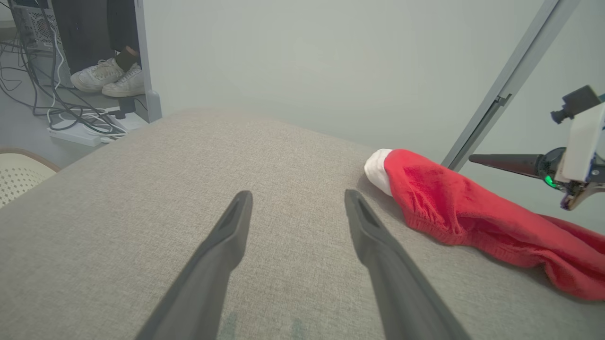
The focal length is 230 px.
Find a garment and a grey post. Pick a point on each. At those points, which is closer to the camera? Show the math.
Garment: at (449, 212), depth ~ 23.5 cm
Grey post: at (510, 80), depth ~ 57.4 cm
Comparison: 23.5 < 57.4
Closer to the camera: garment
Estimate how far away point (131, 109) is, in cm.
105.0
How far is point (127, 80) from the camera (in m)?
1.170
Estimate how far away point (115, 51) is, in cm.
111.2
